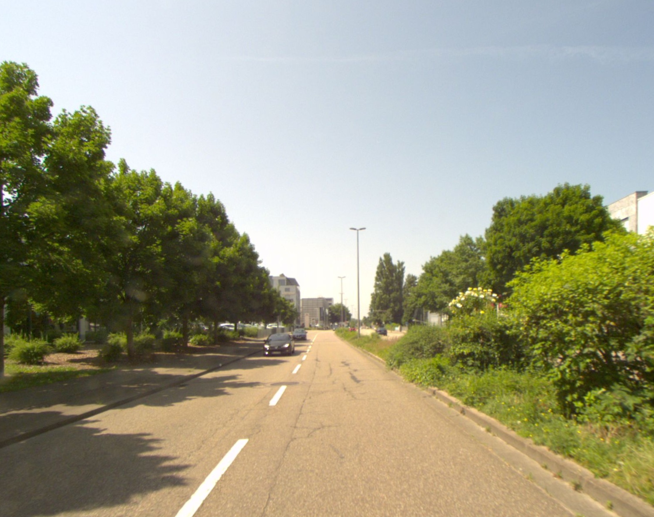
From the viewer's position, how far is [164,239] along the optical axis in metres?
18.4

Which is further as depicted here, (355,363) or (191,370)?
(355,363)

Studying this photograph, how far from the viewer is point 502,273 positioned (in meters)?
31.1

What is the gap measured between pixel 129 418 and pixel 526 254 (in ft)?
89.2

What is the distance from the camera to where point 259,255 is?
147ft

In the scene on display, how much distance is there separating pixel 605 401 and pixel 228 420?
618 cm

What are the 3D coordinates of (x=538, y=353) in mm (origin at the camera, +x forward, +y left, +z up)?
(4909, -2709, -1214)

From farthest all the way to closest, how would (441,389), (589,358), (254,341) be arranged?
(254,341)
(441,389)
(589,358)

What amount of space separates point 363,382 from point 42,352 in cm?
1272

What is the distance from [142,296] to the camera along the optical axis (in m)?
18.5

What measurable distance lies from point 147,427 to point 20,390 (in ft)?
18.6

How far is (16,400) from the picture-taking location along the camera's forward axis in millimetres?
9138

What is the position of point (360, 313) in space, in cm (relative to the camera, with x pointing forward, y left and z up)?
(3588, -301, -509)

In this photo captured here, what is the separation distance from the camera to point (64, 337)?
2253 centimetres

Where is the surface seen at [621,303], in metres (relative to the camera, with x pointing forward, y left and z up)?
(4.31, -3.26, -0.50)

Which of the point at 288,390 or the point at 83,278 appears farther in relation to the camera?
the point at 83,278

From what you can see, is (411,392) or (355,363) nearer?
(411,392)

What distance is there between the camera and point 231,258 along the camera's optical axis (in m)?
24.6

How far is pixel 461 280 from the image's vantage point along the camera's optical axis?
49109mm

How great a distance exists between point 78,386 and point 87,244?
16.1 feet

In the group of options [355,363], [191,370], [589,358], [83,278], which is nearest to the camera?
[589,358]

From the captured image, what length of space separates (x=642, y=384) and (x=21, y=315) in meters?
16.6

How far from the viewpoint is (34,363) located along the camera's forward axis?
15050 mm
